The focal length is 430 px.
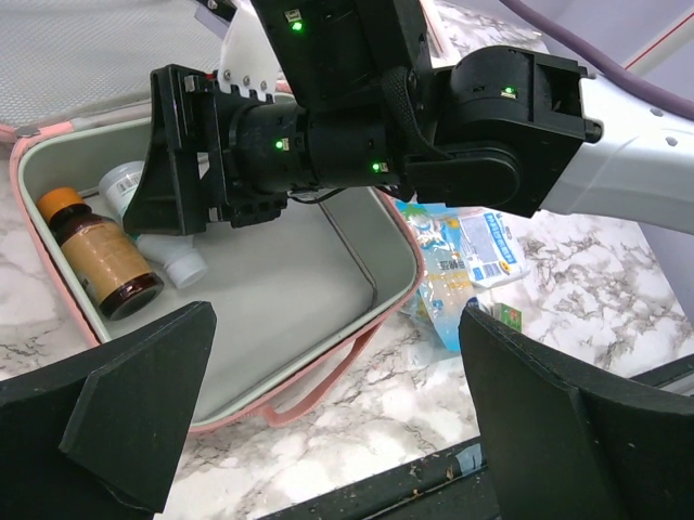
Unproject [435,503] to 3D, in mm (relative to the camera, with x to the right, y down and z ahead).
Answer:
(78, 217, 384)

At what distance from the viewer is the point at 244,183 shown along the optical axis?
275 millimetres

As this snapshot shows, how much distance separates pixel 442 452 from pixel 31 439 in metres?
0.407

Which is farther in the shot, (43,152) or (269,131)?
(43,152)

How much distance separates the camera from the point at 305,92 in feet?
0.695

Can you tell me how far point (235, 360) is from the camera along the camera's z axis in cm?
35.2

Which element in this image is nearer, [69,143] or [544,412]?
[544,412]

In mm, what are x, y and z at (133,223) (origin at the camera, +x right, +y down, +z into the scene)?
(-155, -30, 302)

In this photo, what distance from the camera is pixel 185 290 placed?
13.88 inches

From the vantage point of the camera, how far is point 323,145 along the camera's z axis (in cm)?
24.0

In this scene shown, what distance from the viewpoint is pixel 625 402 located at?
0.216 feet

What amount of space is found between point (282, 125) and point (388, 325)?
249 mm

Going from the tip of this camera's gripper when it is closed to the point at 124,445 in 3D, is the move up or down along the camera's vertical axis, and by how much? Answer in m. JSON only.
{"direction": "down", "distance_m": 0.021}

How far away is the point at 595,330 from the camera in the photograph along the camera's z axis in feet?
1.936

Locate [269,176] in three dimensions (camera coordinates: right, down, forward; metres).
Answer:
(-0.050, -0.055, 0.264)

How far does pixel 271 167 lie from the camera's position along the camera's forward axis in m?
0.259

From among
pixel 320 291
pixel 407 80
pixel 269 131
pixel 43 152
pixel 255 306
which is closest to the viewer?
pixel 407 80

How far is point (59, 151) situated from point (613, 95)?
336 millimetres

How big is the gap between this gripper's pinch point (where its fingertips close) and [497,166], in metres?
0.110

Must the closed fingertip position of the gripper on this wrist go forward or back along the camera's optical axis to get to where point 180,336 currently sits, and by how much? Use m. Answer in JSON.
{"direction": "back", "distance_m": 0.027}

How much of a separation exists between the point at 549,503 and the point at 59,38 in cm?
44.8

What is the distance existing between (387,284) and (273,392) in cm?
17.6

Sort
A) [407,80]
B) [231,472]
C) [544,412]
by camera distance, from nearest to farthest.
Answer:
[544,412]
[407,80]
[231,472]

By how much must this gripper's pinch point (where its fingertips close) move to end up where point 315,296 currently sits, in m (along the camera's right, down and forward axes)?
(-0.027, 0.011, 0.259)

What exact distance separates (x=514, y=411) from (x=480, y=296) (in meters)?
0.429

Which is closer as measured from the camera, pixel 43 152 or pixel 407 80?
pixel 407 80

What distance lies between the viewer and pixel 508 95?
0.200m
